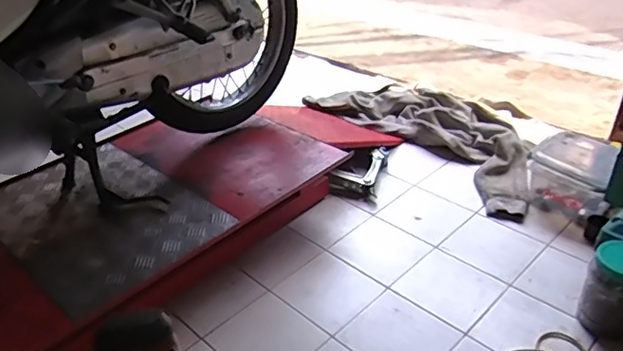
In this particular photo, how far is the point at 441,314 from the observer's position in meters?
1.200

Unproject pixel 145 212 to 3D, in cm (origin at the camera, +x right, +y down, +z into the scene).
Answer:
(-37.7, 8.5, 120.0)

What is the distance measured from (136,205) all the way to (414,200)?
0.760 m

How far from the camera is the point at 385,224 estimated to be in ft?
4.748

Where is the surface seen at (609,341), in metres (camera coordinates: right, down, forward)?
(0.599, 0.336, 1.125)

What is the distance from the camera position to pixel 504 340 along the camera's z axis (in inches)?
44.41

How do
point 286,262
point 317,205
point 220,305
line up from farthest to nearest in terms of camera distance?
point 317,205 > point 286,262 > point 220,305

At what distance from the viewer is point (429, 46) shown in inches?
102.81

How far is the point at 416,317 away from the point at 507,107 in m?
1.005

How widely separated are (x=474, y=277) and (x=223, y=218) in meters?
0.611

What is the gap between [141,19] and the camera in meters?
1.100

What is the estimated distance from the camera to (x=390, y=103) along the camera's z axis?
1.946 meters

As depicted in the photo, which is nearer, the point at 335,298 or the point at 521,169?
the point at 335,298

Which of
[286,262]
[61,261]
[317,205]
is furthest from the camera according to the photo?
[317,205]

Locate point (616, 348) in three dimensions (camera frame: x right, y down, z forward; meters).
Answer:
(0.612, 0.349, 1.123)

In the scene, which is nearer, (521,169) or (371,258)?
(371,258)

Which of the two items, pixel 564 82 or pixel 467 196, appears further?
pixel 564 82

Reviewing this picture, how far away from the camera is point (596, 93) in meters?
2.221

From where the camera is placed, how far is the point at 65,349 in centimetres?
106.5

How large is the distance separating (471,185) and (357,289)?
544 millimetres

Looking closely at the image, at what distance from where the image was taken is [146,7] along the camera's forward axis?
1074 millimetres

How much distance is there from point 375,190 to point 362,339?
1.737ft

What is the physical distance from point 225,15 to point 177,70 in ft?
0.599
